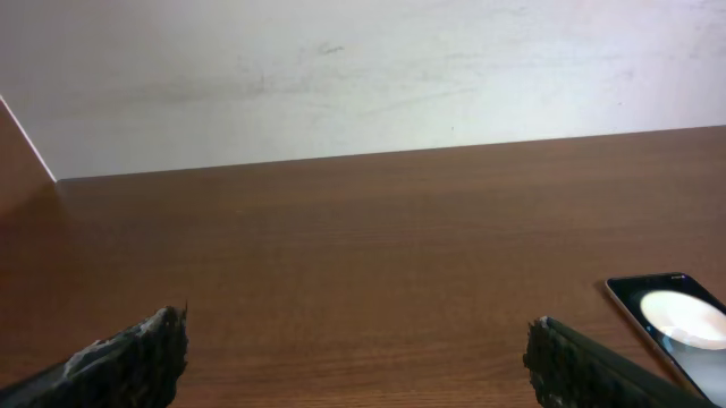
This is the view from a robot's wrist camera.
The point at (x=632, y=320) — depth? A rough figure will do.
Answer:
About 0.29 metres.
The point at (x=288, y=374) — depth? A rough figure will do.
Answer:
About 0.28 metres.
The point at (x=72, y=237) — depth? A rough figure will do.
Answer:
About 0.48 metres.
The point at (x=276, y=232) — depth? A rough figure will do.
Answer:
About 0.45 metres.
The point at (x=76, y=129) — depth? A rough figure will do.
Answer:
About 0.61 metres.
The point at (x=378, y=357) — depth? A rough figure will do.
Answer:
About 0.29 metres.
